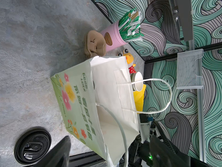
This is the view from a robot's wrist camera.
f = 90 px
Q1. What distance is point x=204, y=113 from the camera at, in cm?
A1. 64.4 cm

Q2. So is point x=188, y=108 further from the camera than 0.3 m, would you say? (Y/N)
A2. Y

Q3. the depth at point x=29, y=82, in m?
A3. 0.299 m

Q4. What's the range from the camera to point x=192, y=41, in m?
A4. 0.668 m

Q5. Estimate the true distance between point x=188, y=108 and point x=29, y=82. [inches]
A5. 37.8 in

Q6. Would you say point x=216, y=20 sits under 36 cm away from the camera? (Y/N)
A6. N

